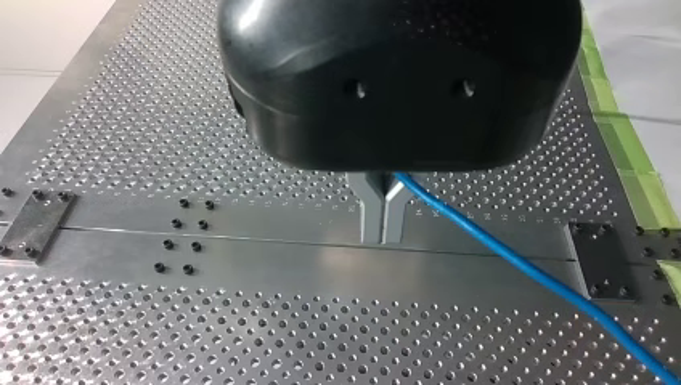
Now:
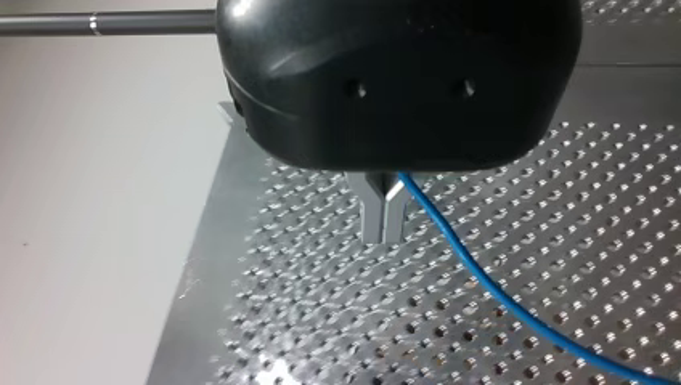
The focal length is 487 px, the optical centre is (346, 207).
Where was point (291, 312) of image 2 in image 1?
out of view
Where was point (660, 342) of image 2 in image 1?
out of view
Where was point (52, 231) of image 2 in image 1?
out of view
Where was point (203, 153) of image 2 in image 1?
out of view
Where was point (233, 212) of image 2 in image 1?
out of view
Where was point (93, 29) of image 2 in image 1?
out of view
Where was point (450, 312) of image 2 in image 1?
out of view
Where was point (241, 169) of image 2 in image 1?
out of view
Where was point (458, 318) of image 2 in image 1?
out of view
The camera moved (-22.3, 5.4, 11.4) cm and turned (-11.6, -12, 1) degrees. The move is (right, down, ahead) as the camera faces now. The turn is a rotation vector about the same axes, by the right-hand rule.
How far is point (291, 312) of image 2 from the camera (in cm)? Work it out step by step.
Same point in image 1: out of view, so can't triangulate
Depth ~ 37.0 cm
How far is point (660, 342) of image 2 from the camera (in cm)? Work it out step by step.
Same point in image 1: out of view, so can't triangulate
Depth ~ 31.9 cm
